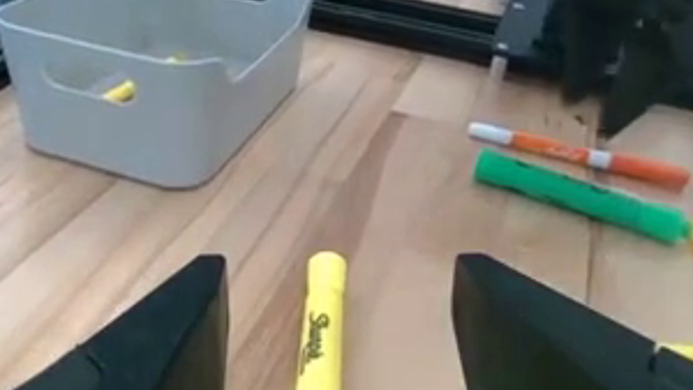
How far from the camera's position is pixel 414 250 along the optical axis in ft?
1.308

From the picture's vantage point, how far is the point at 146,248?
37.2 cm

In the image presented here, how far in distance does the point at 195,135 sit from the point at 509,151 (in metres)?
0.216

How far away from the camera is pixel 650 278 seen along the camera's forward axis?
0.405m

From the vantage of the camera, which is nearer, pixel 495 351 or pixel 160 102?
pixel 495 351

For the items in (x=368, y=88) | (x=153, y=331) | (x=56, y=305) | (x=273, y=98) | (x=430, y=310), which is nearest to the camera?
(x=153, y=331)

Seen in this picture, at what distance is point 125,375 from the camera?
0.069m

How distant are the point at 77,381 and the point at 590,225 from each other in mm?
405

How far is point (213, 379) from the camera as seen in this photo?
0.092 metres

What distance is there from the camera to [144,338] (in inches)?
3.03

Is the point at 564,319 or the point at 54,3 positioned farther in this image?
the point at 54,3

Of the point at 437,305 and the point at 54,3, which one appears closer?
the point at 437,305

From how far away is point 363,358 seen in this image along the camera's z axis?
329 mm

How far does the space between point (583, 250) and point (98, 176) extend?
0.896ft

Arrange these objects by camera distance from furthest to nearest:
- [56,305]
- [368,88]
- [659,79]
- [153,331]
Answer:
[368,88] > [659,79] > [56,305] > [153,331]

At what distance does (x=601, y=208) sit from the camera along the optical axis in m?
0.435

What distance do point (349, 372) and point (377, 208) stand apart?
0.421 feet

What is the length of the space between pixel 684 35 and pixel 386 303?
0.192 metres

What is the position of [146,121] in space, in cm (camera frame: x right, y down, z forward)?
(-10.7, -3.9, 39.2)

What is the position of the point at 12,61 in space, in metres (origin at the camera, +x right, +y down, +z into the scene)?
(-0.186, -0.074, 0.399)

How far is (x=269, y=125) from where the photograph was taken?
492 mm

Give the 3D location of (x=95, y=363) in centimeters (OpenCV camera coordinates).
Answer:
(-2.4, 1.6, 7.1)

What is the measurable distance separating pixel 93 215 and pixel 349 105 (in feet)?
0.694
